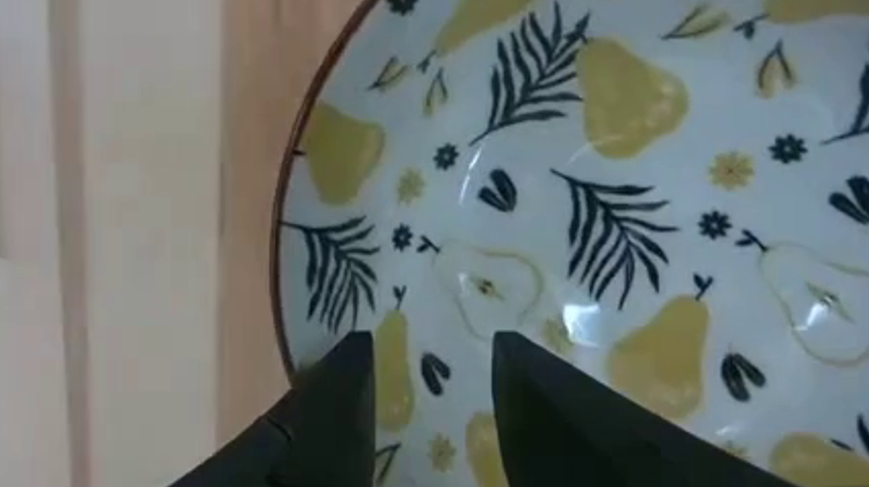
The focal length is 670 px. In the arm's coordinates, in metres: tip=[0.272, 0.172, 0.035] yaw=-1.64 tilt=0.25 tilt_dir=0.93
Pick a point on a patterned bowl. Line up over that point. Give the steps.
Patterned bowl: pixel (655, 157)
Spot straight below the gripper: (453, 295)
Gap right in the picture ≈ 0.039 m
Gap up in the picture ≈ 0.029 m
Picture right, in the arm's axes = (cos(yaw), sin(yaw)) = (cos(-1.64), sin(-1.64)) = (-0.069, -0.998)
Picture up, in the arm's axes = (-sin(yaw), cos(yaw)) = (0.998, -0.069)
Move = gap right × picture right + gap up × picture up = 0.039 × (-0.069, -0.998) + 0.029 × (0.998, -0.069) = (0.026, -0.041) m
Target = tip + move = (0.272, 0.172) + (0.026, -0.041) = (0.298, 0.131) m
Length of the move = √(0.026² + (-0.041)²) = 0.049 m
Lined up already (within 0.02 m)? 0.049 ≥ 0.02, so no
